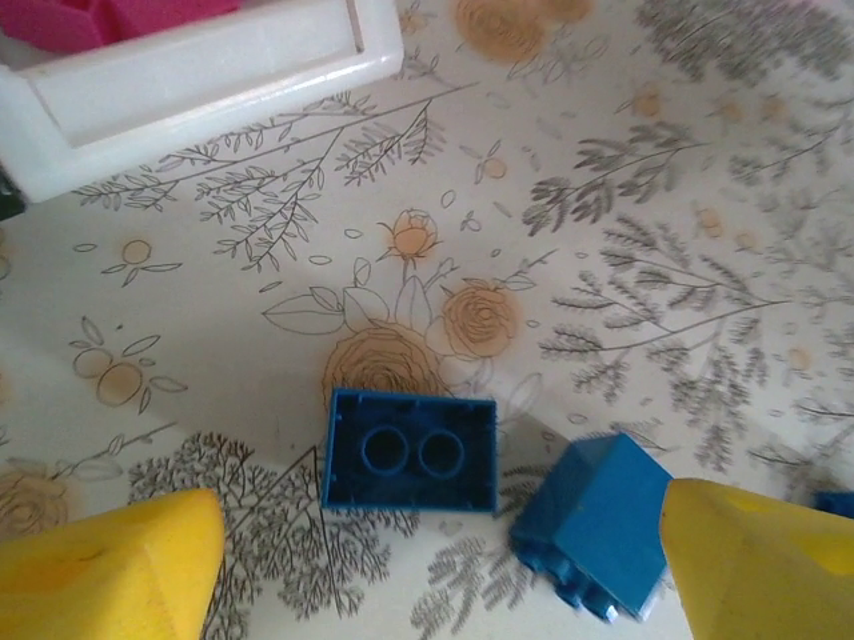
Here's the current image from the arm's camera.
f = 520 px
Input: need to line the fingers up with the white rectangular plastic bin located at column 84, row 116, which way, left or right?
1) left
2) right
Output: 1) left
Input: In the wrist cam, what up/down offset separates the end effector's pointing axis from the white rectangular plastic bin located at column 84, row 116?
1) up: 61 mm
2) down: 61 mm
Output: 1) up: 61 mm
Input: Where is the floral-printed table covering located at column 582, row 220 left-right relative to the gripper fingers, and how far?
1) right: 59 mm
2) left: 59 mm
Output: 1) right: 59 mm
Input: Looking at the gripper, is the blue brick located at column 402, row 452 off to its left or its right?
1) right
2) left
Output: 2) left
Input: how far up or down should you move the gripper, in its own frame, to line up on the floral-printed table covering located at column 582, row 220? No need to be exact.
Output: Up: 17 mm
